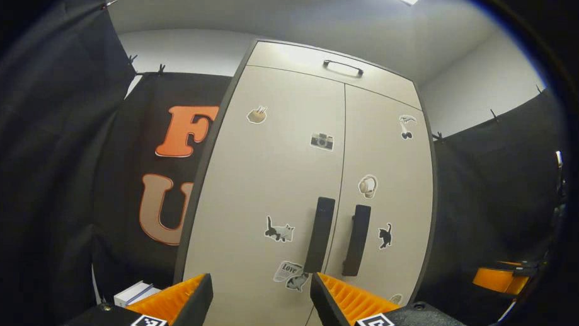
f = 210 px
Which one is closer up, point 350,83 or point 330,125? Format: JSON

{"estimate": "point 330,125"}

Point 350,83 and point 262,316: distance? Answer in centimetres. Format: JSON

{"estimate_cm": 63.8}

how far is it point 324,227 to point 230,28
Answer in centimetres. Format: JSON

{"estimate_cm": 242.7}

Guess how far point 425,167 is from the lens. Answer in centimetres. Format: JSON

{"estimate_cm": 40.7}

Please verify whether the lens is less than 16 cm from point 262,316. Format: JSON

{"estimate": false}

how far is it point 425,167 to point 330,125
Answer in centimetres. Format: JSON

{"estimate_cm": 26.0}

